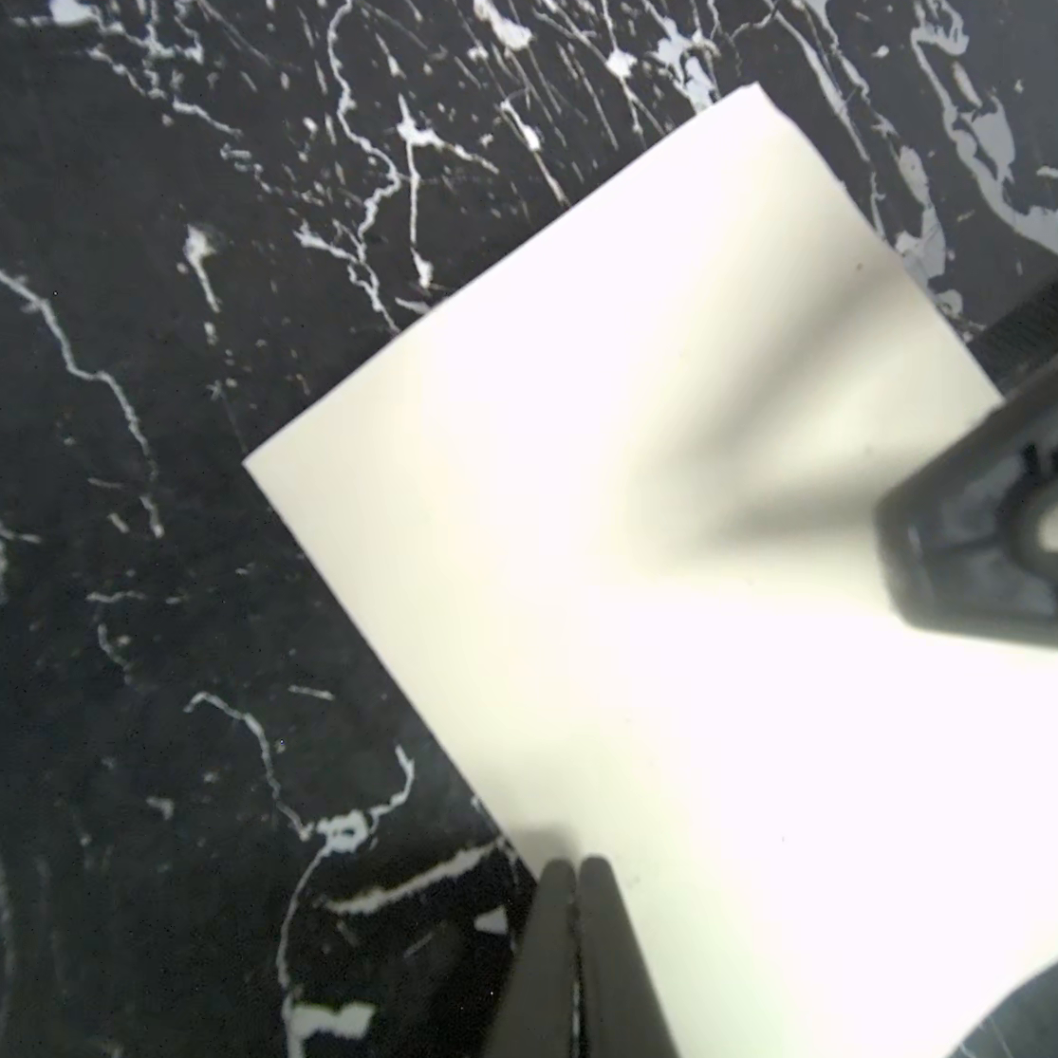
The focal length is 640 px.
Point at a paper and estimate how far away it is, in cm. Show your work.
Position in the image: (577, 493)
Endpoints: (498, 266), (1020, 981)
Apparent span = √((1020 − 498)² + (981 − 266)²) = 885 px
Actual span ≈ 15.5 cm
Depth = focal length × actual span ÷ apparent span = 640 × 15.5 ÷ 885 = 11.2 cm
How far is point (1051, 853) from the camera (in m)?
0.12
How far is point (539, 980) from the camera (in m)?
0.07
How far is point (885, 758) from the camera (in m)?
0.12
